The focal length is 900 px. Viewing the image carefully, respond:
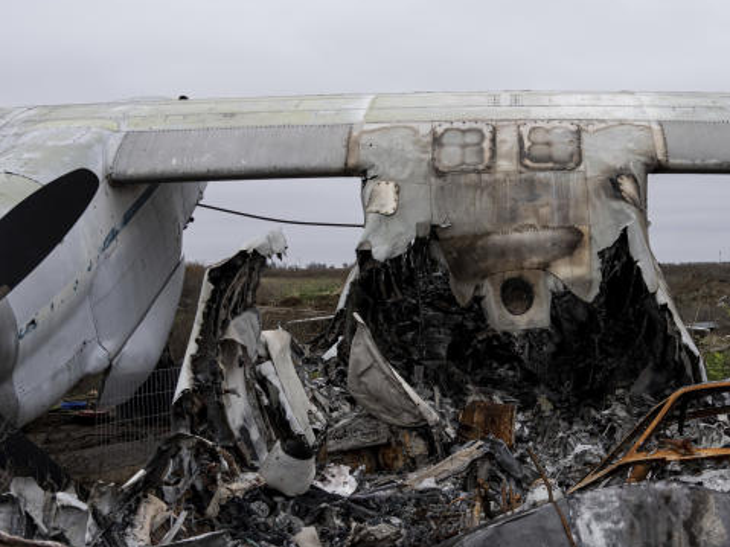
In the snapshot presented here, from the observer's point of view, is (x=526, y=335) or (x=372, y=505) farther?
(x=526, y=335)

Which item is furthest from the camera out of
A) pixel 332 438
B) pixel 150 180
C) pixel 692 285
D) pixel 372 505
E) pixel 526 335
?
pixel 692 285

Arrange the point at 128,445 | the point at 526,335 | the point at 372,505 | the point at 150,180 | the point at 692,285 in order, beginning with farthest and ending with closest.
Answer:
the point at 692,285
the point at 128,445
the point at 150,180
the point at 526,335
the point at 372,505

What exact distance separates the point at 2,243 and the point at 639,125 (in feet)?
18.4

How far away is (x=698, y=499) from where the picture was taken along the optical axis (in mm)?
2515

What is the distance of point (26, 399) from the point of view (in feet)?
25.4

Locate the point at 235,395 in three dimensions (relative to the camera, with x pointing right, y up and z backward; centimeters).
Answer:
(-79, -77, -572)

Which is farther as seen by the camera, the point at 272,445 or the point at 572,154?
the point at 572,154

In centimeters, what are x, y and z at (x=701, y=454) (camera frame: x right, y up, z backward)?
(139, -74, -353)

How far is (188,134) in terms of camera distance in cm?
984

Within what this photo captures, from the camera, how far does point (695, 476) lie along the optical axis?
3.56m

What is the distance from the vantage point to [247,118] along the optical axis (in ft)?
32.8

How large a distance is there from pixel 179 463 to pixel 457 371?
119 inches

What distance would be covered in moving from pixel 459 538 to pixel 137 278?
7.63 meters

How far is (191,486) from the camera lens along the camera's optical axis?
519 centimetres

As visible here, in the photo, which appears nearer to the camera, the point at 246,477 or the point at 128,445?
the point at 246,477

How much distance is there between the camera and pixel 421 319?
773 cm

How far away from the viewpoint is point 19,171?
874cm

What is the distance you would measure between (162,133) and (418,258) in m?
3.56

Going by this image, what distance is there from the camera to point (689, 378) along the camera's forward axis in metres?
6.48

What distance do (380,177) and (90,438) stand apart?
6.30m

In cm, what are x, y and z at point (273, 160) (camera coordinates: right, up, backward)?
(-86, 109, -916)

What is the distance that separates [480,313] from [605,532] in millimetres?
5111
